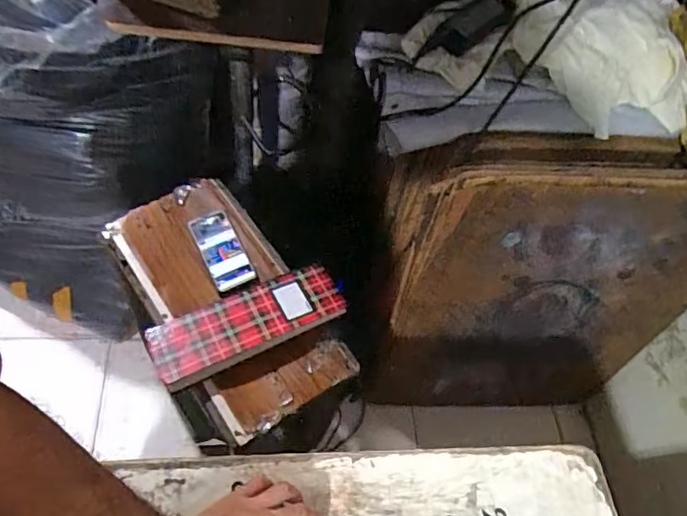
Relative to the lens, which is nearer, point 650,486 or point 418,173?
point 418,173

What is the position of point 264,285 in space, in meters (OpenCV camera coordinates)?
(-0.136, 0.048, 0.927)

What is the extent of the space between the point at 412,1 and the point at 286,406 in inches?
34.49

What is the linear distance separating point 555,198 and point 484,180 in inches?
4.95

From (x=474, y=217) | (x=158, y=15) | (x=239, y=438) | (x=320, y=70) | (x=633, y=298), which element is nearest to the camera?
(x=239, y=438)

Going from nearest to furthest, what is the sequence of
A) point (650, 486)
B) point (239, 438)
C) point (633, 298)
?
point (239, 438) < point (633, 298) < point (650, 486)

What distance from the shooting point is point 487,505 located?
24.58 inches

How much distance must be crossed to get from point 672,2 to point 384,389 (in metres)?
1.03

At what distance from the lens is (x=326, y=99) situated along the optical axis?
1590mm

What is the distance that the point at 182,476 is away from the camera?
594mm

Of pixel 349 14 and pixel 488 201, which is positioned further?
pixel 349 14

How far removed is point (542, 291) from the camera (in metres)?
1.09

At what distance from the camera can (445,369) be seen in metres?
1.36

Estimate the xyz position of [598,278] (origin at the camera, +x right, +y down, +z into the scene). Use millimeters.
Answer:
(499, 41, 1084)

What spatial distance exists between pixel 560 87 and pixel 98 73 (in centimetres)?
87.7

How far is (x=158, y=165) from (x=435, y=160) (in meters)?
0.66

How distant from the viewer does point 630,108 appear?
91.3 cm

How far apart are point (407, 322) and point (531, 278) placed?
274 millimetres

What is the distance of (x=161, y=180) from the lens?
1270mm

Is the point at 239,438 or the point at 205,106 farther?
the point at 205,106

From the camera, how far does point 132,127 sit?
46.47 inches

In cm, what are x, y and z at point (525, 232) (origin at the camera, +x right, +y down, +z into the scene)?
(31.3, -4.3, 94.8)

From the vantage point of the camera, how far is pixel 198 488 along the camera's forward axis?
0.59m
